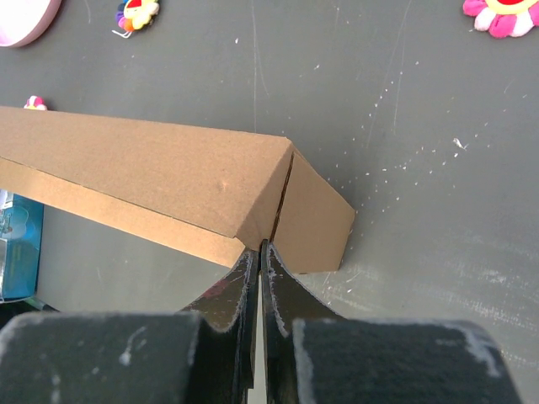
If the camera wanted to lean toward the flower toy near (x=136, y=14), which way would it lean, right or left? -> Left.
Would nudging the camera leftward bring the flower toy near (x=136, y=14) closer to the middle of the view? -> Yes.
